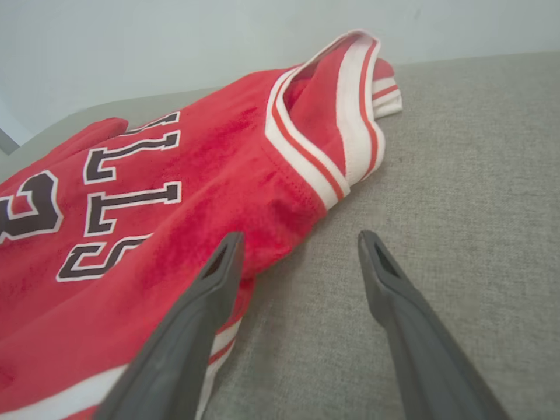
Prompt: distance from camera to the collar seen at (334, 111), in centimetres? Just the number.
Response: 14.6

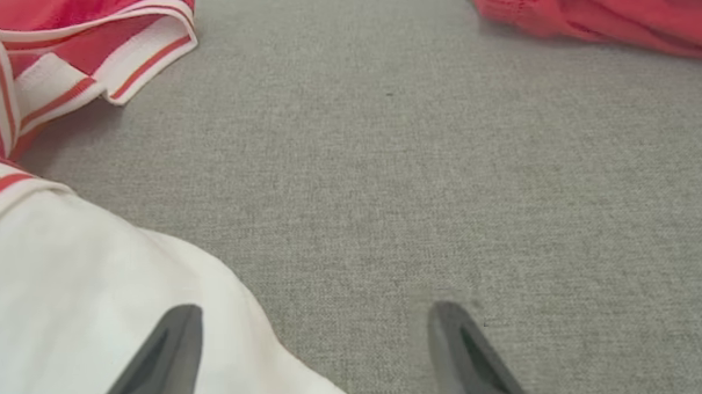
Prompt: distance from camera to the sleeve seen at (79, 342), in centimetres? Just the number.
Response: 14.0

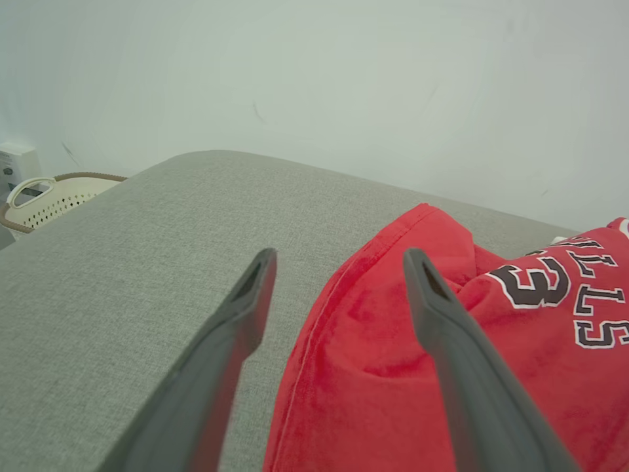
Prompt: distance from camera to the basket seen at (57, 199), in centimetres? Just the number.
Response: 73.1

